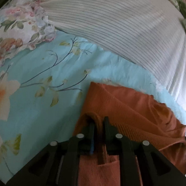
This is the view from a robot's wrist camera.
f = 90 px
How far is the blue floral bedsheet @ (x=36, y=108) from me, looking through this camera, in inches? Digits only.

4.5

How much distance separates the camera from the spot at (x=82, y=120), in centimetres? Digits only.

11.6

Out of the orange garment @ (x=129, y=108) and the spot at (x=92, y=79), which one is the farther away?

spot at (x=92, y=79)

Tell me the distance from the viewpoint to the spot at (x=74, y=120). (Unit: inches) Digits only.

5.0

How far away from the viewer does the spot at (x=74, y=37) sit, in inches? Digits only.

9.2

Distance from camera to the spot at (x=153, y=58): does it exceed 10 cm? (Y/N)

Y.

